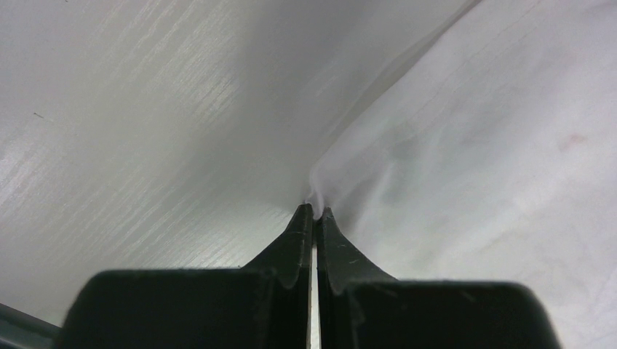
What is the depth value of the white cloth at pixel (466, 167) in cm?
14.5

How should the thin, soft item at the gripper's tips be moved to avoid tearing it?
Pull it slowly and gently.

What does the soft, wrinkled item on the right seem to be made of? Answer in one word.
Fabric

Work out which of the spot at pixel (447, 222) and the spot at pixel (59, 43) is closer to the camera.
spot at pixel (59, 43)

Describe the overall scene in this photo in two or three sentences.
A black two-fingered gripper reaches in from the bottom of the view, with its tips closed on the edge of a thin white cloth. The cloth spreads over the right side of a pale, smooth surface. A dark curved edge shows in the bottom left corner.

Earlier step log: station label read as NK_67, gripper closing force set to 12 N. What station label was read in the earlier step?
The station label was read as NK_67.

